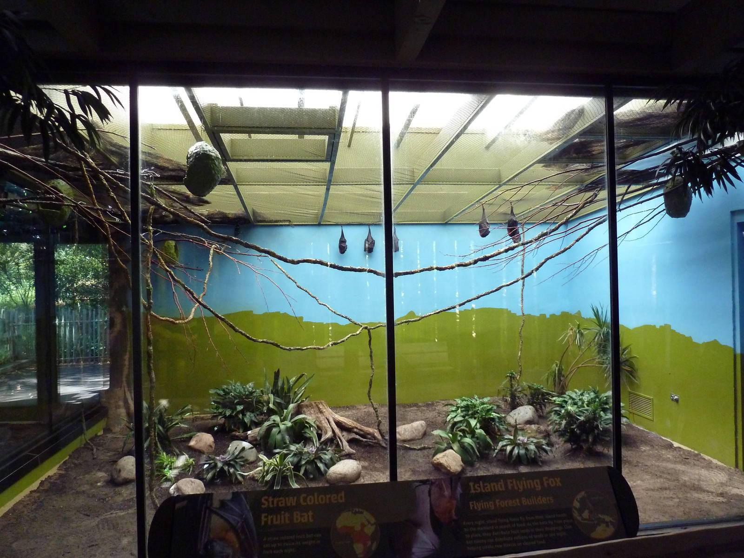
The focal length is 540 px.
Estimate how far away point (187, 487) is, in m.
3.383
